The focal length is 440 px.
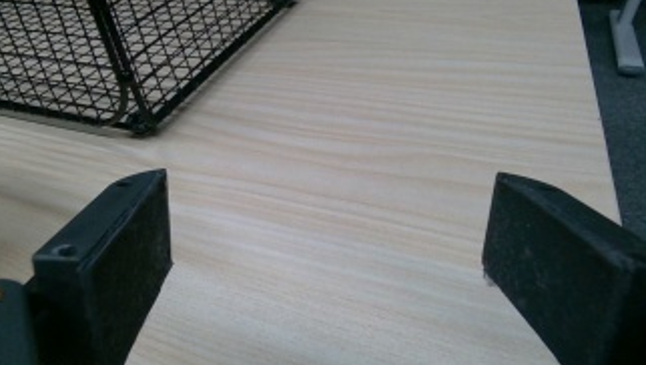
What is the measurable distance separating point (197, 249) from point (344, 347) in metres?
0.065

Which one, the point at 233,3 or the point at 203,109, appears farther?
the point at 233,3

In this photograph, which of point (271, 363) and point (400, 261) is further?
point (400, 261)

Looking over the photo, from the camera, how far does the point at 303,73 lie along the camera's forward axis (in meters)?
0.259

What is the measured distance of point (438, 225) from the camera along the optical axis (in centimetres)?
16.8

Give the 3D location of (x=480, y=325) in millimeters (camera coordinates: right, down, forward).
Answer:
(47, 43, 138)

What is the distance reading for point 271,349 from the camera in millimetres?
133

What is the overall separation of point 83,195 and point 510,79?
22.5 centimetres

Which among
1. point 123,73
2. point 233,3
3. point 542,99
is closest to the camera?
point 123,73

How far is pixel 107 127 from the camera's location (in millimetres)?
226

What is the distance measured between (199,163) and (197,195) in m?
0.022

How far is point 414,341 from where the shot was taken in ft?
0.442

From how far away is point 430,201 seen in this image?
0.582 feet

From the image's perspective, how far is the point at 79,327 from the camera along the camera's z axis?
0.202 feet

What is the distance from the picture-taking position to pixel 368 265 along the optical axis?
0.156 meters

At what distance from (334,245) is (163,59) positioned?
0.629 feet

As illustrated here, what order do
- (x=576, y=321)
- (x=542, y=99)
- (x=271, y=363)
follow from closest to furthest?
1. (x=576, y=321)
2. (x=271, y=363)
3. (x=542, y=99)

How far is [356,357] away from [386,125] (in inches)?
4.66

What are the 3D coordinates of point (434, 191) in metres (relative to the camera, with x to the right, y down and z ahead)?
(0.045, 0.003, 0.181)

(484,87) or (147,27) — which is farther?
(147,27)

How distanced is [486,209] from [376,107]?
8.1 cm

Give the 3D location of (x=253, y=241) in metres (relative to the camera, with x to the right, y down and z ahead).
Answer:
(-0.026, 0.022, 0.164)

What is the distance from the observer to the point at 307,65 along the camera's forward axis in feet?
0.872
